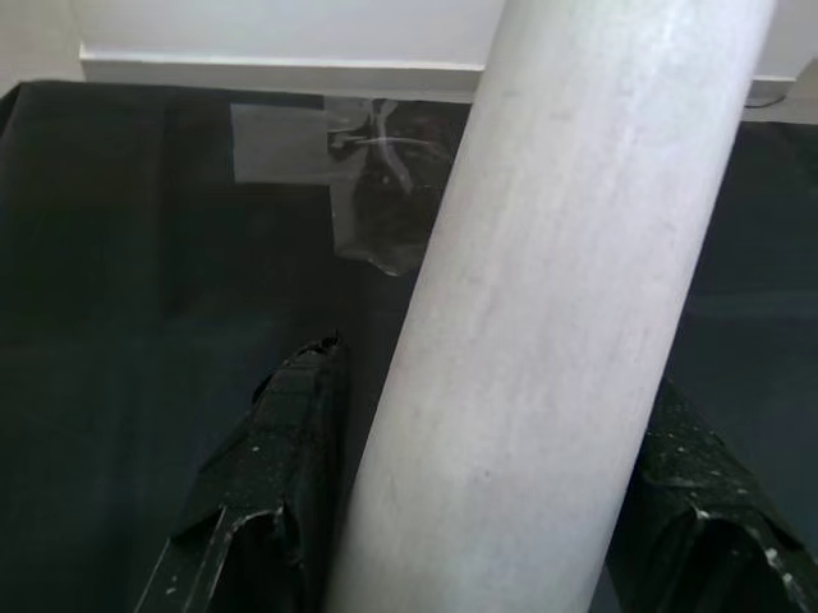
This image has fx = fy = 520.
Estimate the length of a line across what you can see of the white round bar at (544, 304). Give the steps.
True size ≈ 3.2 cm
Edge pixels: (423, 266), (670, 343)
Size in the image = √((670 − 423)² + (343 − 266)²) = 259 px
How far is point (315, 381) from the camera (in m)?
0.077
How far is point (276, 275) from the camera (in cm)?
21.9
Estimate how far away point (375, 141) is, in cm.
27.2
